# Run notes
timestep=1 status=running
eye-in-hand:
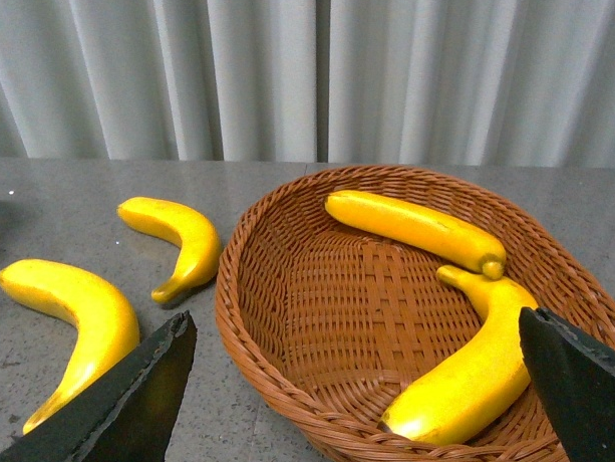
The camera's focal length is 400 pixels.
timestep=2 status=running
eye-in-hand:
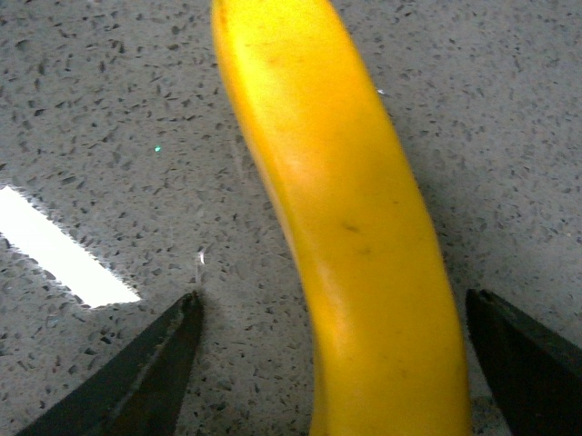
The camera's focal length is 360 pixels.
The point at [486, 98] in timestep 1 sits 60.8 cm from the camera.
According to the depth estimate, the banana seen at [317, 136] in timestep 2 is 8.0 cm from the camera.
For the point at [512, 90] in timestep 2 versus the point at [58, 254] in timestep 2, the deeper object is the point at [512, 90] in timestep 2.
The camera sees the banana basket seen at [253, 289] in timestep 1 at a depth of 30.1 cm.
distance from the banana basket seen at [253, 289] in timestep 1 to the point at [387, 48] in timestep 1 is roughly 46.4 cm
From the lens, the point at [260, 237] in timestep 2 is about 11.1 cm away.
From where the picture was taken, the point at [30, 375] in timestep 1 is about 28.4 cm away.
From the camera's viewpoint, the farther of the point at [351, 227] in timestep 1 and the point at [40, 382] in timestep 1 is the point at [351, 227] in timestep 1.
